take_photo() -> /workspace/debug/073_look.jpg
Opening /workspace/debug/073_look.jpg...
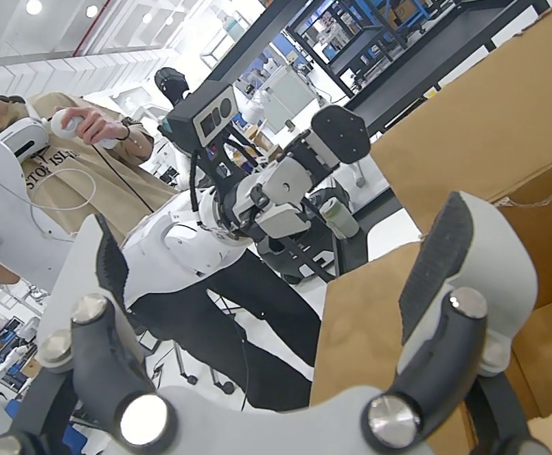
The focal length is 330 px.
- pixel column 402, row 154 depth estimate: 351 millimeters.
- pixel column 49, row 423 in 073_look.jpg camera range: 75 millimeters.
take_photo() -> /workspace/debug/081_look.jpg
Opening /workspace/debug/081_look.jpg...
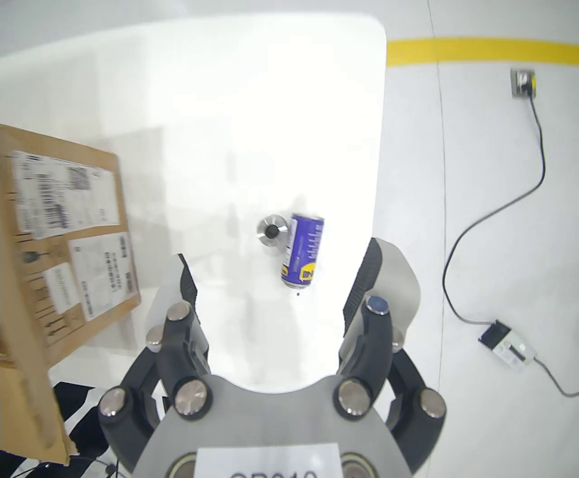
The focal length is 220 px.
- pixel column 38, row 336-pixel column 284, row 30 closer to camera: Pixel column 38, row 336.
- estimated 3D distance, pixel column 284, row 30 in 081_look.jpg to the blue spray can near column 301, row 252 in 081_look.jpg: 297 millimeters.
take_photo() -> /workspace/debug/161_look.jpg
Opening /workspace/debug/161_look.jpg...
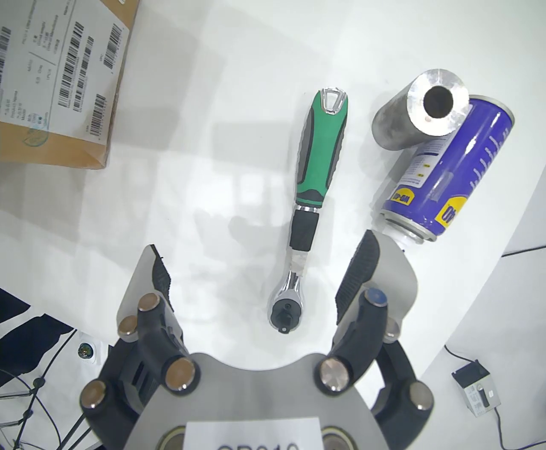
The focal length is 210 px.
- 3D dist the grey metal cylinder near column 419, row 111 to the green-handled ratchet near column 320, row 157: 62 millimeters.
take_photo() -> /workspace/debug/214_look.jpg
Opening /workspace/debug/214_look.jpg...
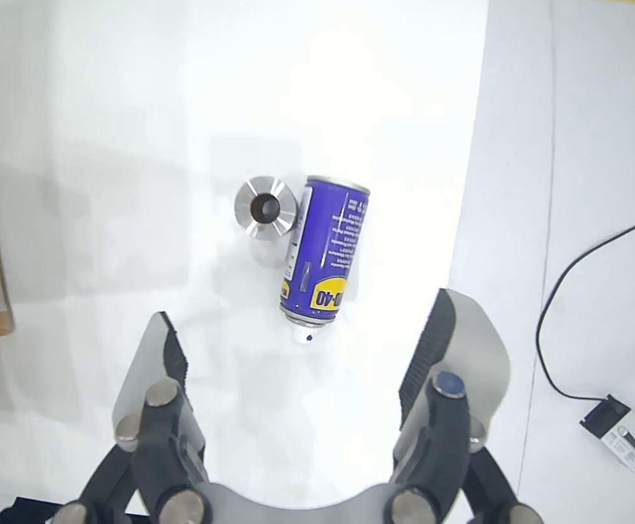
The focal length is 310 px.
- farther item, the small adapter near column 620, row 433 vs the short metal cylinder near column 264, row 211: The small adapter.
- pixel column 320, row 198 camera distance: 202 millimeters.
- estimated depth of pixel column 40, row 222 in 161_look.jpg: 210 millimeters.
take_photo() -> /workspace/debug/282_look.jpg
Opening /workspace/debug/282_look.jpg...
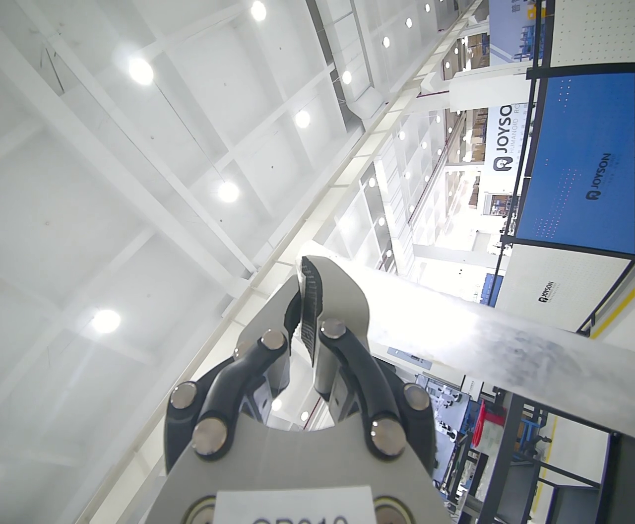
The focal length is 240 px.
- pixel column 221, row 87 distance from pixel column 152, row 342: 3301 millimeters.
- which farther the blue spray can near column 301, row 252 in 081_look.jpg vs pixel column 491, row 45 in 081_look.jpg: Pixel column 491, row 45 in 081_look.jpg.
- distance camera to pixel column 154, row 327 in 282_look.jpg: 2982 millimeters.
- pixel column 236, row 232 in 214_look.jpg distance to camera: 245 millimeters.
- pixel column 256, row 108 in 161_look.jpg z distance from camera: 166 millimeters.
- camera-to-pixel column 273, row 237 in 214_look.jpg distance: 201 millimeters.
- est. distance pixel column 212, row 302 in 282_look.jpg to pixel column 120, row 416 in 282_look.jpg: 1784 millimeters.
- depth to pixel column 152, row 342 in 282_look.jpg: 3006 millimeters.
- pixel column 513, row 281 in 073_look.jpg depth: 79 millimeters.
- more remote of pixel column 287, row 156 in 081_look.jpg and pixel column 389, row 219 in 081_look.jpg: Pixel column 389, row 219 in 081_look.jpg.
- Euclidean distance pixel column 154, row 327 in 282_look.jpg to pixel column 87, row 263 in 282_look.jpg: 1040 millimeters.
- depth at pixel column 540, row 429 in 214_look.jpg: 884 millimeters.
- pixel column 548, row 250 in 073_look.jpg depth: 320 millimeters.
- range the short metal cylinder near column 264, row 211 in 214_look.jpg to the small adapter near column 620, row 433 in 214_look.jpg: 1262 millimeters.
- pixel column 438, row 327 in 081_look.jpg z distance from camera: 920 millimeters.
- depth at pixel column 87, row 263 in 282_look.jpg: 2467 millimeters.
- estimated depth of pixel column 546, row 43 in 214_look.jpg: 784 millimeters.
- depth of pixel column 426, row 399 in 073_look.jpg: 66 millimeters.
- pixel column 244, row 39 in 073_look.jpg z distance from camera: 663 millimeters.
